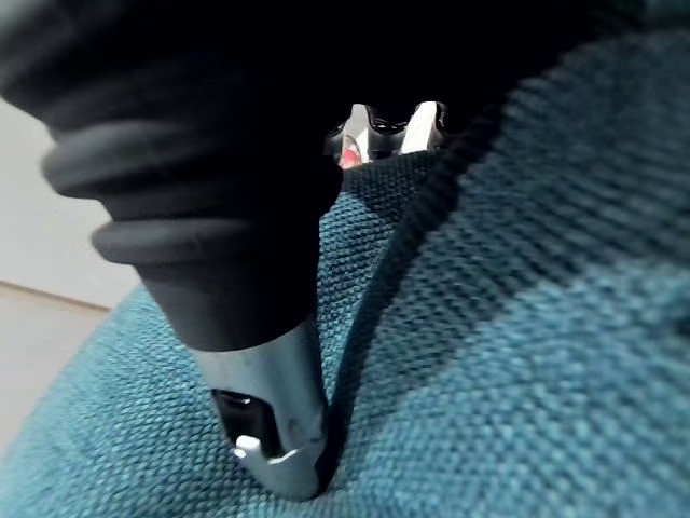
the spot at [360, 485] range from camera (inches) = 2.8
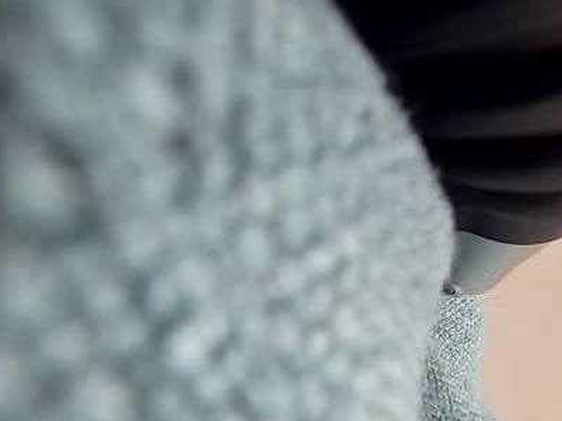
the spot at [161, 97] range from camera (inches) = 2.0
